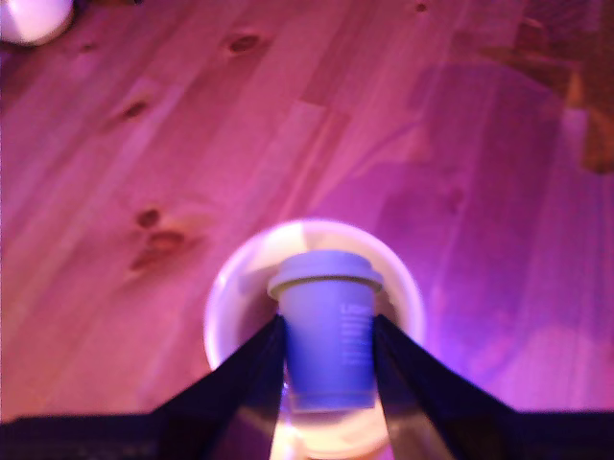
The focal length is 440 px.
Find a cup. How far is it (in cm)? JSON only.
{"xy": [324, 289], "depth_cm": 11.5}
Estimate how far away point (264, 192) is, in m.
0.293
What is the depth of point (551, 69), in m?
0.317
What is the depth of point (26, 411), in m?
0.241
